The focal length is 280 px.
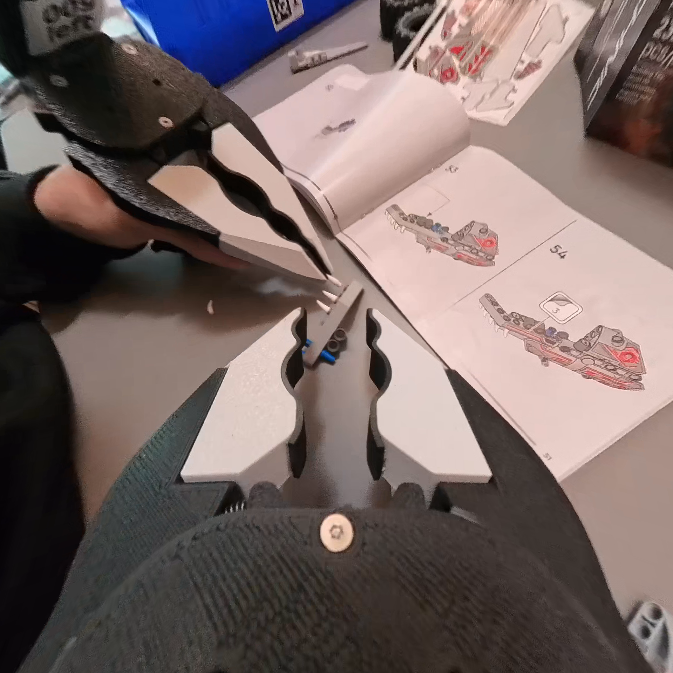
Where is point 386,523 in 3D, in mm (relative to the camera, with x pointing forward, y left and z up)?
(51, -9, -34)

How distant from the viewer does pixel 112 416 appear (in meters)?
0.199

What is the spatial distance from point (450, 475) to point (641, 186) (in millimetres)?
235

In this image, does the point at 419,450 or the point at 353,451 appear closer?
the point at 419,450

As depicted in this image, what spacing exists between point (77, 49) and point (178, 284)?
0.136 meters

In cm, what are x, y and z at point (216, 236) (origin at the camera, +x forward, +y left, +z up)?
(14.7, 6.2, 5.2)

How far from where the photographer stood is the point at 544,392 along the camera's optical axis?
0.146 m

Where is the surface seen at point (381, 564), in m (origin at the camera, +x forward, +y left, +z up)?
(0.046, -0.007, -0.037)

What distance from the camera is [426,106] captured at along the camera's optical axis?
0.204 metres

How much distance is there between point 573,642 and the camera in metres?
0.039

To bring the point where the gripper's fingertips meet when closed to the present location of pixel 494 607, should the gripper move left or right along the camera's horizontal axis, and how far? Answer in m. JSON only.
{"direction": "right", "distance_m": 0.023}

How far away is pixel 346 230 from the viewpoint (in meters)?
0.211

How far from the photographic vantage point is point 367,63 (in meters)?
0.291

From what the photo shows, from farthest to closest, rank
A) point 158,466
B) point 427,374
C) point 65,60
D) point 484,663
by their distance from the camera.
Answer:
point 65,60, point 427,374, point 158,466, point 484,663

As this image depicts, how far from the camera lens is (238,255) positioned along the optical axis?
16.0cm

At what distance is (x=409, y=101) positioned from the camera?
0.683 feet

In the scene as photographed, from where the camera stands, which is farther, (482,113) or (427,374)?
(482,113)

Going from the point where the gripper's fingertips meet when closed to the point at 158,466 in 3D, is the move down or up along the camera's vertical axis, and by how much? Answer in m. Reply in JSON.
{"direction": "down", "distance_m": 0.044}

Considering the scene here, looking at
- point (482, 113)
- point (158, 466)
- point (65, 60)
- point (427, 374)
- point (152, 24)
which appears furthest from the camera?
point (152, 24)

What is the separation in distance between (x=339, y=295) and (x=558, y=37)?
0.284m

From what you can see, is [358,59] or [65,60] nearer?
[65,60]

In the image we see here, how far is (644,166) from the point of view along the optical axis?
180mm

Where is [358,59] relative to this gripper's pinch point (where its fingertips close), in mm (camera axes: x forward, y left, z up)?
(145, -23, 278)

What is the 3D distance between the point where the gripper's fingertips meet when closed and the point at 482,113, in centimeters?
21.8

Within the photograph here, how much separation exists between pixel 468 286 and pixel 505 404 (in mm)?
73

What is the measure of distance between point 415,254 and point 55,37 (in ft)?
0.667

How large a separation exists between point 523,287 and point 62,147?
1.827 ft
